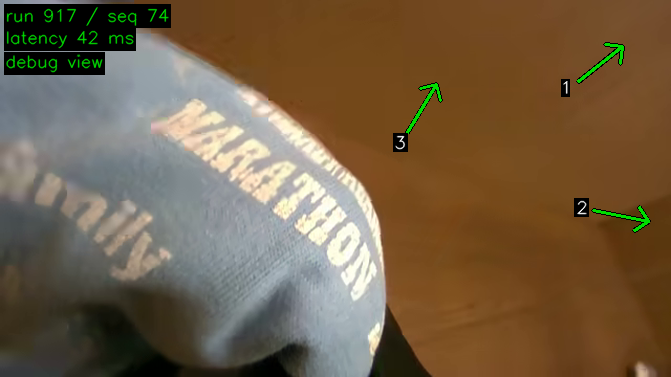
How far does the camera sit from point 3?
47.1 centimetres
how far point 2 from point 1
75.4 centimetres
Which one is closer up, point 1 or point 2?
point 1
